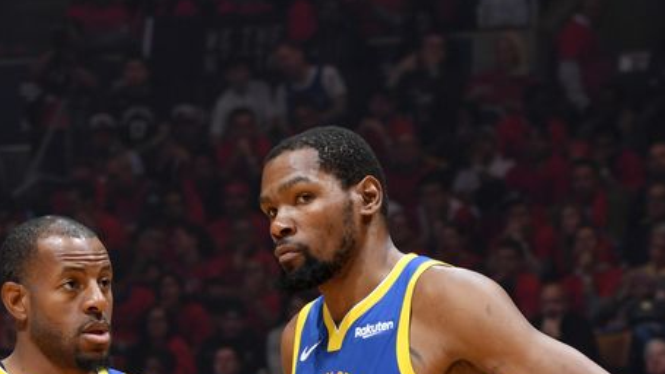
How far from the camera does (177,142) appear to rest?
15.5 m

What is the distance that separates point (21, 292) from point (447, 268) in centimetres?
113

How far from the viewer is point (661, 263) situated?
12.3m

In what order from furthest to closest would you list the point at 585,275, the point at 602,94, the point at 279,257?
the point at 602,94, the point at 585,275, the point at 279,257

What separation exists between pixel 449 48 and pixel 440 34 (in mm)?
614

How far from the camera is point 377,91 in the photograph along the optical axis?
50.8 ft

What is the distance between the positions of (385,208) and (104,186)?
10770 mm

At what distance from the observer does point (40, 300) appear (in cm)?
472

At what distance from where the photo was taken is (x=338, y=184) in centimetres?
442

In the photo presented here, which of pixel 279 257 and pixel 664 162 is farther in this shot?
pixel 664 162

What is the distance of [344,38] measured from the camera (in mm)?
15988

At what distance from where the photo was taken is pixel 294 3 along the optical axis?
53.9ft

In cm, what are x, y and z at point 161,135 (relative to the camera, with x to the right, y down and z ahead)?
(-142, -43, 1572)

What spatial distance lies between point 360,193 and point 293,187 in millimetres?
162

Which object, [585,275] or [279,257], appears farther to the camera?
[585,275]

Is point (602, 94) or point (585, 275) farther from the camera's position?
point (602, 94)

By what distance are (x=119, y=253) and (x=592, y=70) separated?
170 inches

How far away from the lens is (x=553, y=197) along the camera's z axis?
13999mm

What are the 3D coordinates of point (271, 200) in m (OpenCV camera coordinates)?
(-0.14, 0.03, 4.43)

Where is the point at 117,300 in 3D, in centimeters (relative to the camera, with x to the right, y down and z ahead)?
(-156, 82, 1378)

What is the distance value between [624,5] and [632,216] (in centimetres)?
508

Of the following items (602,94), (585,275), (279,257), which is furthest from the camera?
(602,94)

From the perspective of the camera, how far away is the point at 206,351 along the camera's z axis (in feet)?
42.8
